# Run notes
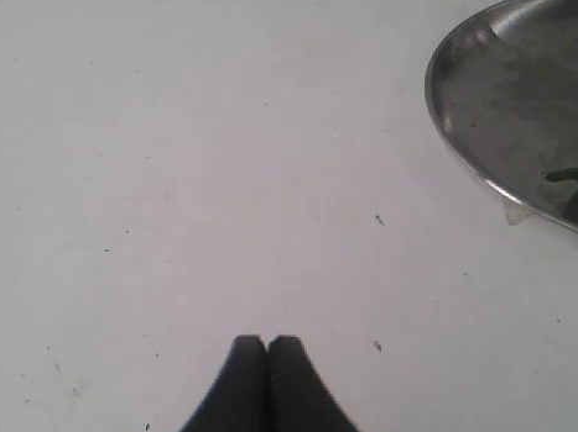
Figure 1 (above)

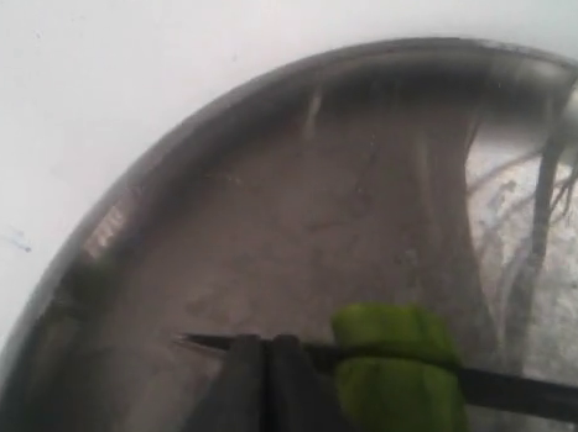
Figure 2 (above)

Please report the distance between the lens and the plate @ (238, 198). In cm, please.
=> 15.9 centimetres
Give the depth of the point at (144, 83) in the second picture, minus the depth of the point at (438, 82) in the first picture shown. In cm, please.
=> -21.4 centimetres
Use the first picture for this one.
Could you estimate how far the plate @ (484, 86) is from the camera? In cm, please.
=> 37.5 centimetres
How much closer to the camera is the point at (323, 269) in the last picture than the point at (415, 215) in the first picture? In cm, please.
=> 13.7 centimetres
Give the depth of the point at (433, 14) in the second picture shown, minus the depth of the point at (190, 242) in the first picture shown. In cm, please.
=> -8.8 centimetres
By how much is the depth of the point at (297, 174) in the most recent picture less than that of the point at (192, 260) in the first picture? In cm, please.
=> 11.7 centimetres
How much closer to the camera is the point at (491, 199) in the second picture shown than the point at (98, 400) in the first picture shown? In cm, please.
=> 4.8 centimetres
